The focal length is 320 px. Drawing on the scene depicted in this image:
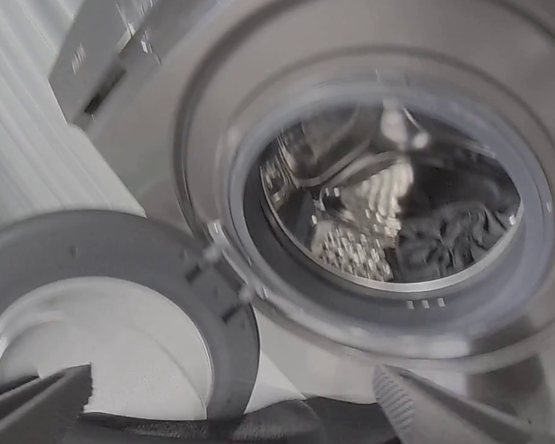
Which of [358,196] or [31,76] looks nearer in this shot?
[358,196]

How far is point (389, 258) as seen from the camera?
23.27 inches

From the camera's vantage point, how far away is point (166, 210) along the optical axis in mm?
419

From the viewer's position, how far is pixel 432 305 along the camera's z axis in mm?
385

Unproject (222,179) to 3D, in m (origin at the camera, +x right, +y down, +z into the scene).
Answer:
(-0.060, -0.047, 0.343)

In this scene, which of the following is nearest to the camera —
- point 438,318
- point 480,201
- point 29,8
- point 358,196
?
point 438,318

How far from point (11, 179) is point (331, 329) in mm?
2458

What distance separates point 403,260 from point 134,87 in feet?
1.579

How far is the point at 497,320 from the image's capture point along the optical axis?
0.296 metres

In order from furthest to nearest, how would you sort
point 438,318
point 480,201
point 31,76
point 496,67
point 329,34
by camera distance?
point 31,76 → point 480,201 → point 438,318 → point 329,34 → point 496,67

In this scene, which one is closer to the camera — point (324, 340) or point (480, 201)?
point (324, 340)

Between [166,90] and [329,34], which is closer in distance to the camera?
[329,34]

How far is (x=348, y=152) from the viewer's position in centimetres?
58.9

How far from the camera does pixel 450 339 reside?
341 millimetres

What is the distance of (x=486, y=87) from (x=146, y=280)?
37.3 centimetres

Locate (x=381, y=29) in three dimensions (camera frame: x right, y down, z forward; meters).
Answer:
(0.074, -0.128, 0.192)

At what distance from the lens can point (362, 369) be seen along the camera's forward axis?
0.458 metres

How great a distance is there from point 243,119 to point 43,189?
1971mm

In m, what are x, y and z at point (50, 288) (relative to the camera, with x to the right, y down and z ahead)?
(-0.251, 0.078, 0.299)

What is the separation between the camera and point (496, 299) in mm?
287

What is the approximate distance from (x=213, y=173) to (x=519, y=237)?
331mm

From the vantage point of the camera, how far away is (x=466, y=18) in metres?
0.165

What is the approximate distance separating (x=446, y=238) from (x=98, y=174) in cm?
134.8
